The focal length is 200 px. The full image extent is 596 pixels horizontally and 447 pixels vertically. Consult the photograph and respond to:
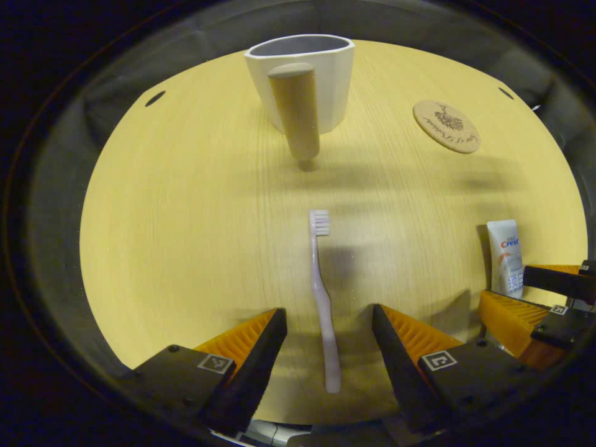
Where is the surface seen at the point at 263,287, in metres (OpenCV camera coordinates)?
(-0.027, 0.053, 0.140)

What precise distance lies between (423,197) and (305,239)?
10.2 centimetres

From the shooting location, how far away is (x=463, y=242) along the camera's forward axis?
12.4cm

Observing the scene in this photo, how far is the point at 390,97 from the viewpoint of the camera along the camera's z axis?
16.1cm

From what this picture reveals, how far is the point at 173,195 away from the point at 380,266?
20.2cm

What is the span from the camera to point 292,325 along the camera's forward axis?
0.131 metres

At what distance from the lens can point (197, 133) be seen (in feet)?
0.610

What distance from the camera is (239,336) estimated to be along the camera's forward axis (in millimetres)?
96

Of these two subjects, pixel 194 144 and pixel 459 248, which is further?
pixel 194 144

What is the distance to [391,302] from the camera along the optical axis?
0.125 meters

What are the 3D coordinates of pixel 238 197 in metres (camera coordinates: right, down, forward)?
(-0.049, -0.024, 0.157)

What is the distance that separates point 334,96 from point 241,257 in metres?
0.156

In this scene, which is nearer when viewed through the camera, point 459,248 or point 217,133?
point 459,248

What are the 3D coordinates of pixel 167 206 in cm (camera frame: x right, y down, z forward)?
(-13.3, -2.0, 17.0)

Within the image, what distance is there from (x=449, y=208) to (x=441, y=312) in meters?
0.101

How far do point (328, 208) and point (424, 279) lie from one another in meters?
0.098

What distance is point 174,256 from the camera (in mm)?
156

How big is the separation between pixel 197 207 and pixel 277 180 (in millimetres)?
77

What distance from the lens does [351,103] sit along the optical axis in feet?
0.542

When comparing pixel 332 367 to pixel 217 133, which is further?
pixel 217 133

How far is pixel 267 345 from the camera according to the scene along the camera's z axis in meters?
0.093
